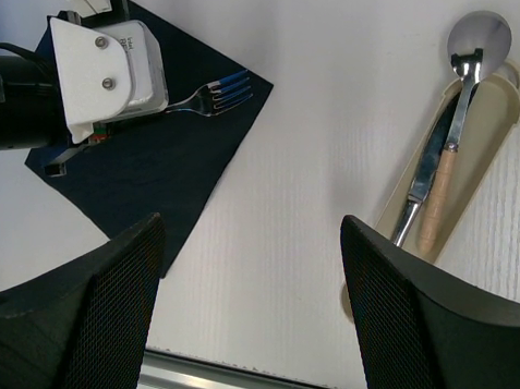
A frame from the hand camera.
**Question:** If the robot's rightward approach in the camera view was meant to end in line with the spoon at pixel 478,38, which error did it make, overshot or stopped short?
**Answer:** stopped short

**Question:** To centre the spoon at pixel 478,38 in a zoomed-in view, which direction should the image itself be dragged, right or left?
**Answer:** left

